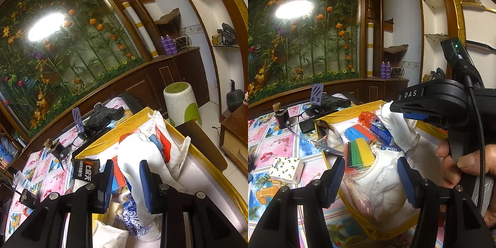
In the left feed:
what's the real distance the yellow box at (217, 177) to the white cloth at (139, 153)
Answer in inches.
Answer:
4.1
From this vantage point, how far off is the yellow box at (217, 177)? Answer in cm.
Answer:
10.3
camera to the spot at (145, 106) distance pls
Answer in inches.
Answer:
17.5
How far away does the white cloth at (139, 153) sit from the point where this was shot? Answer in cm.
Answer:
14.0
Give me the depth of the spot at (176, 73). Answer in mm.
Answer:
1126
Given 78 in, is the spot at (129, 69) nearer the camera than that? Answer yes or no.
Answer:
yes
